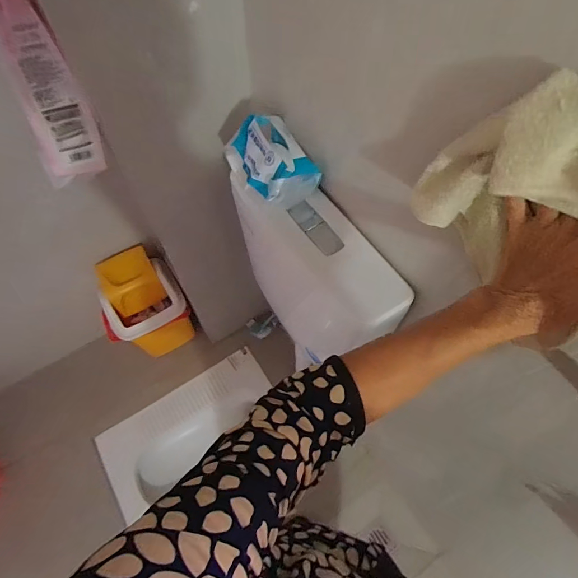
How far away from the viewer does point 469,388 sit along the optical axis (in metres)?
1.142

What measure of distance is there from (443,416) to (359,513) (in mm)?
405

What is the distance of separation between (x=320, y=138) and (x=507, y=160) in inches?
14.84

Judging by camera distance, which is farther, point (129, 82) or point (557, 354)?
point (129, 82)

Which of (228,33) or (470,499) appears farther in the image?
(470,499)

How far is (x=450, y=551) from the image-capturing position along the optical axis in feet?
3.631

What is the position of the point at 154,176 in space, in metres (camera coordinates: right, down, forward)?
(-0.283, -0.237, 0.795)

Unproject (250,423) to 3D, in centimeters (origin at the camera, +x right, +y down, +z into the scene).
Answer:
(-3.0, 10.5, 29.4)

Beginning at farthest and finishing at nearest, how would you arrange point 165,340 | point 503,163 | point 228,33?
point 165,340, point 228,33, point 503,163

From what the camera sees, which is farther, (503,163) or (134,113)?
(134,113)

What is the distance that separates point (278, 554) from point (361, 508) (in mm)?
1022

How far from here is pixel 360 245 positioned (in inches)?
21.15

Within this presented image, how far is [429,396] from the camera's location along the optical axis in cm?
120.4

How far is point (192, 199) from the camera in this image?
0.924m

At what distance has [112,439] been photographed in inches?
50.11

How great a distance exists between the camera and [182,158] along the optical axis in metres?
0.808

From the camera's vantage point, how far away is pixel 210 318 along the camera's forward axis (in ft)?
4.289

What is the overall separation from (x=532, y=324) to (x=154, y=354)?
1261 millimetres

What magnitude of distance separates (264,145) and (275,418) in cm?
39.6

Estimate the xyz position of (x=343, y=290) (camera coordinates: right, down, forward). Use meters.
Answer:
(0.078, 0.002, 0.547)

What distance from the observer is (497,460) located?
3.544 feet

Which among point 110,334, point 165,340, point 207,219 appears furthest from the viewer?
point 165,340

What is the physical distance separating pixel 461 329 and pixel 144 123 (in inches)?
25.98
